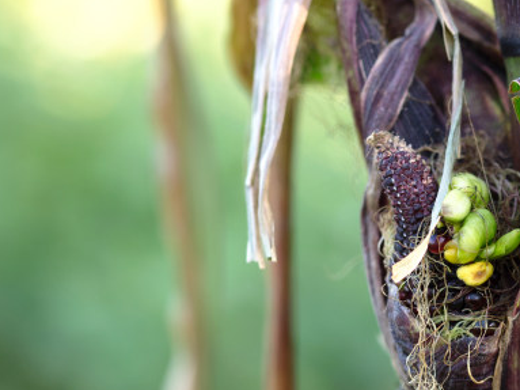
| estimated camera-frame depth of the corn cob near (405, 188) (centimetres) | 24.5 |
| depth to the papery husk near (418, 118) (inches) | 10.6 |
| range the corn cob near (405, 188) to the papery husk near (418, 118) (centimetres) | 3.1 |
